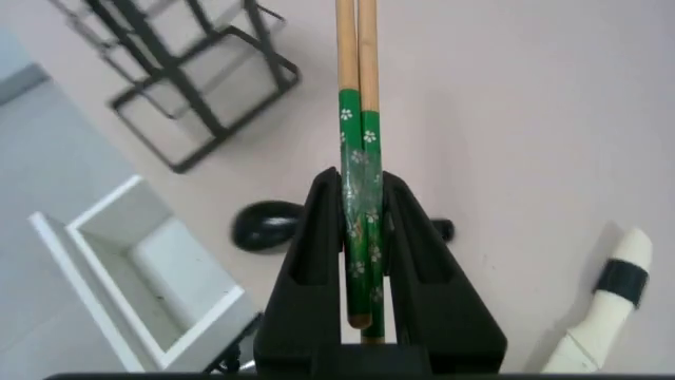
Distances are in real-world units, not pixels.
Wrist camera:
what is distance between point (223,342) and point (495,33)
approximately 58.9 centimeters
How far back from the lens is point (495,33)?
approximately 34.2 centimeters
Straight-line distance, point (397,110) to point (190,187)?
approximately 18.5 centimeters
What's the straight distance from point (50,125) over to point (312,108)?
approximately 143.4 centimeters
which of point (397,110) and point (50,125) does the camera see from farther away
point (50,125)
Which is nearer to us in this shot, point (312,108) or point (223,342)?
point (312,108)
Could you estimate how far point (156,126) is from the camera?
approximately 30.0 centimeters
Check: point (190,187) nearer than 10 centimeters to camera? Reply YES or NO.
NO
